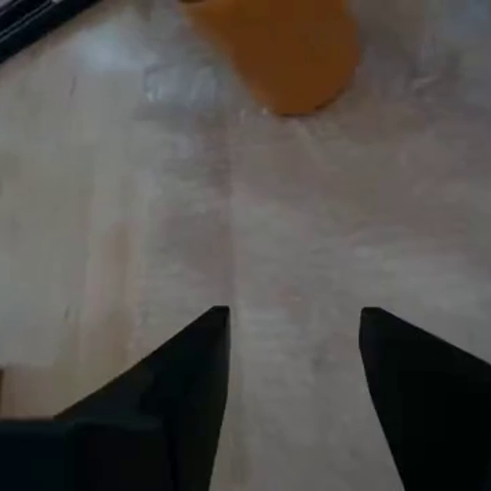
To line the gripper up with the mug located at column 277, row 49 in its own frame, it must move 75 millimetres up.
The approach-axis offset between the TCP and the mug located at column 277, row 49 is 160 millimetres.
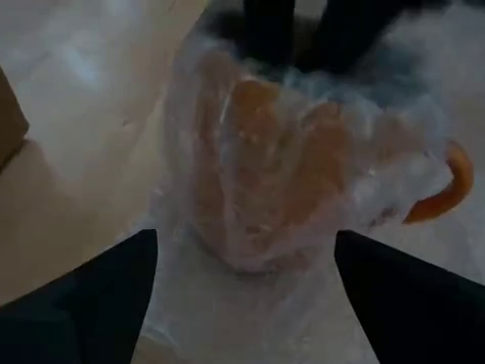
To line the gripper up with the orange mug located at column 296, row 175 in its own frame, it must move 18 millimetres up.
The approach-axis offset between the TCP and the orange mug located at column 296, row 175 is 19 millimetres.
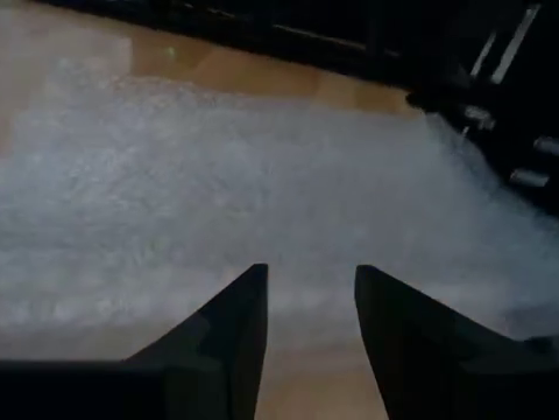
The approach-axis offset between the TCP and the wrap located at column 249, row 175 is 164 millimetres.
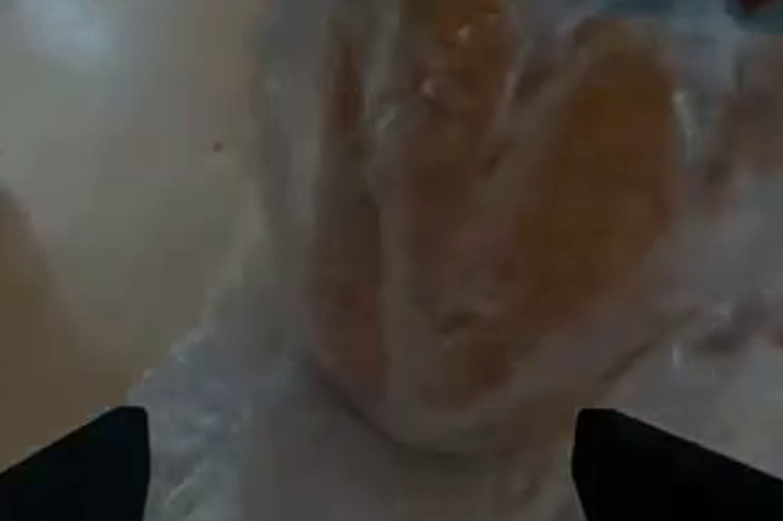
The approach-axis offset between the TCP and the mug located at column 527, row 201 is 10 millimetres.
